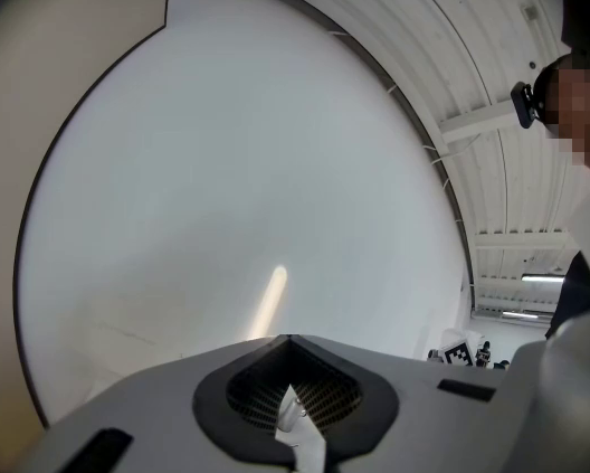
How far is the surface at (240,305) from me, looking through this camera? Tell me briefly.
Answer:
374 millimetres from the camera.
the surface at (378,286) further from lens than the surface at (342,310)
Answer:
yes
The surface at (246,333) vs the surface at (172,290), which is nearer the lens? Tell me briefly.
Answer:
The surface at (172,290) is closest.
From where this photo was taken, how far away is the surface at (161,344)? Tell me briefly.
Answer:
The surface at (161,344) sits about 265 millimetres away.
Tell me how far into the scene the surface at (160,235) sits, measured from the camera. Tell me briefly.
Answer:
Maybe 300 millimetres.
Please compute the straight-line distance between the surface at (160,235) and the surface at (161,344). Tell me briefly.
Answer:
approx 246 millimetres
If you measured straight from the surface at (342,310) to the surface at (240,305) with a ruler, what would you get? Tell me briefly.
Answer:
My estimate is 358 millimetres.
